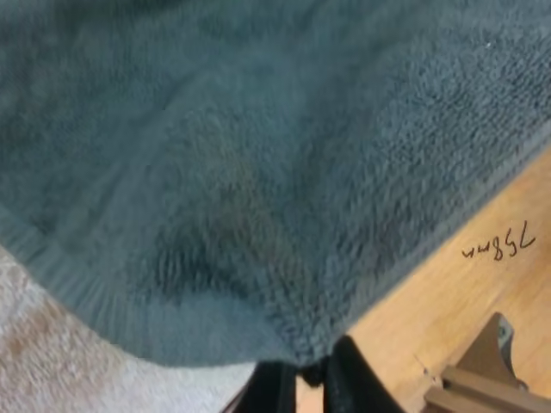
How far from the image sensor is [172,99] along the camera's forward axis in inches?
7.55

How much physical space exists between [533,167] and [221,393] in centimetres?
26.7

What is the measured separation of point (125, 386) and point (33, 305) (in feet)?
0.197

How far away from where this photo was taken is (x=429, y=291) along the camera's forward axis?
341 millimetres

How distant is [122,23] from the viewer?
202mm

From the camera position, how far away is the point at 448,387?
346 mm

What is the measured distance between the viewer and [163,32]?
204 mm

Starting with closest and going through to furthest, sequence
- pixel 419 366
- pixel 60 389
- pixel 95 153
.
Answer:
pixel 95 153
pixel 60 389
pixel 419 366

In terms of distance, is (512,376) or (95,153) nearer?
(95,153)

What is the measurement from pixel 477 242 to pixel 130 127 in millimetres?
257

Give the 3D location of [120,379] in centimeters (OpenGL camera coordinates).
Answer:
(-8.2, -8.1, -26.3)

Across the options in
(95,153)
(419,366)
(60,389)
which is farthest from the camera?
(419,366)

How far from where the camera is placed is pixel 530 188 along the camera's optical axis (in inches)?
14.88

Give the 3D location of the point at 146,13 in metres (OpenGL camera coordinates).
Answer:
(-0.054, 0.078, -0.204)

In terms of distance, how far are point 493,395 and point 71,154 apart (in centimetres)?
28.3

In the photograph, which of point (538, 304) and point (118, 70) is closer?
point (118, 70)

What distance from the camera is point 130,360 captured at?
0.869ft

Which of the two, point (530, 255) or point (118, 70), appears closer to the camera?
point (118, 70)

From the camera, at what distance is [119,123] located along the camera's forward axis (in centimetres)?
18.7

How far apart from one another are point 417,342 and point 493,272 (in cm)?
7.7

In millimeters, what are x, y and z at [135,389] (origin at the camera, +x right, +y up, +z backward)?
(-76, -87, -266)

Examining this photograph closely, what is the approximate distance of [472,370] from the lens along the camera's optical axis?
1.148 ft
